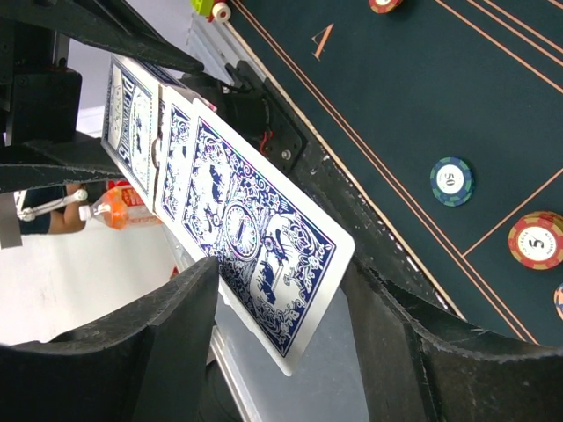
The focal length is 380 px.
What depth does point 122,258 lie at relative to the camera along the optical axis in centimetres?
283.5

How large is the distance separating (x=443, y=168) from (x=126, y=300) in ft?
8.781

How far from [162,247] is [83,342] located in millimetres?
3088

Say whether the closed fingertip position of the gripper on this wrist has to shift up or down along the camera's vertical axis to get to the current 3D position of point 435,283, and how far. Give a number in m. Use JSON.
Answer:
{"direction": "down", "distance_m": 0.045}

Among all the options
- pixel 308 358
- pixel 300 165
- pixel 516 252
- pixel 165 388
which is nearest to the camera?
pixel 165 388

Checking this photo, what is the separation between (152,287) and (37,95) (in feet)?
8.985

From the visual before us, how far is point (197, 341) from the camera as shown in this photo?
0.372 ft

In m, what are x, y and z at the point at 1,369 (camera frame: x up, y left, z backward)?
(-0.017, 0.030, -0.041)

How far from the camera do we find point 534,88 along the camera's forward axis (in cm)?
28.5

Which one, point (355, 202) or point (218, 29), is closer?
point (355, 202)

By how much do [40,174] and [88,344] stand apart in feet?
0.601

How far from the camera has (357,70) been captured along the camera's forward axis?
42.1cm

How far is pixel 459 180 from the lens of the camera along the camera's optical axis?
33.6cm

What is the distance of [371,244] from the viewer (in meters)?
0.440

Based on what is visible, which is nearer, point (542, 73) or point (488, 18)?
point (542, 73)

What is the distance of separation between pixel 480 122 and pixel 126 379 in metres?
0.339

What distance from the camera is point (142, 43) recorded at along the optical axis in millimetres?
198

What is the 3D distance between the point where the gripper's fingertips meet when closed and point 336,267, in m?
0.043

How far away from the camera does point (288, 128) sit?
0.523 metres

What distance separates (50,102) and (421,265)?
0.346 metres

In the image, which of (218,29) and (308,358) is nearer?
(308,358)

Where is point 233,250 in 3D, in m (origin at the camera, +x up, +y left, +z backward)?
(-0.015, 0.018, -0.143)

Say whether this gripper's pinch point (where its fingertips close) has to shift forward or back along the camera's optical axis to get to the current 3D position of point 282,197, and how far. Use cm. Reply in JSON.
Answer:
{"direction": "back", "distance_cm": 2.6}

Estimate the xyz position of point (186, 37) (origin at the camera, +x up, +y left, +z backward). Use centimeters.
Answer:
(33.5, 18.4, -73.9)

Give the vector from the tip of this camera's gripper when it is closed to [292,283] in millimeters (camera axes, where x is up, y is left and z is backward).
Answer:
(5, -5, 26)

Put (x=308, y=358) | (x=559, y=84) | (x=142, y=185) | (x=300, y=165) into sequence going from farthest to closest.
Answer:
(x=308, y=358) > (x=300, y=165) > (x=559, y=84) > (x=142, y=185)

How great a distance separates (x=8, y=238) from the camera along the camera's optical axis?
45.05 inches
